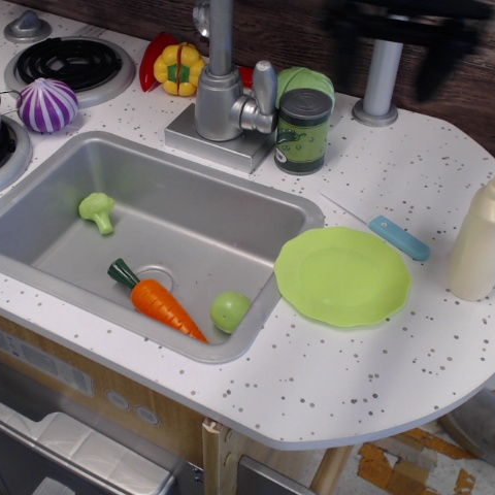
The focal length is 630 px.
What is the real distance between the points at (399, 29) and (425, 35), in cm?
1.7
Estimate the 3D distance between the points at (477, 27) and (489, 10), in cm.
1.1
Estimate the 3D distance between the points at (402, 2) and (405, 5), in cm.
0.3
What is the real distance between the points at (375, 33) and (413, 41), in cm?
2.4
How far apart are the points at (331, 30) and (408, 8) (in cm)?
4.8
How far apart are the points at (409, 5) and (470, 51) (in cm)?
5.5
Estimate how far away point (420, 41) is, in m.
0.390
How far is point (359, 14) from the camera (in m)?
0.389
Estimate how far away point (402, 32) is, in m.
0.387
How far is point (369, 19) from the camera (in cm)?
38.8
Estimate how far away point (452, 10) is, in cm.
36.9
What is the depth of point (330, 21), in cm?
38.7
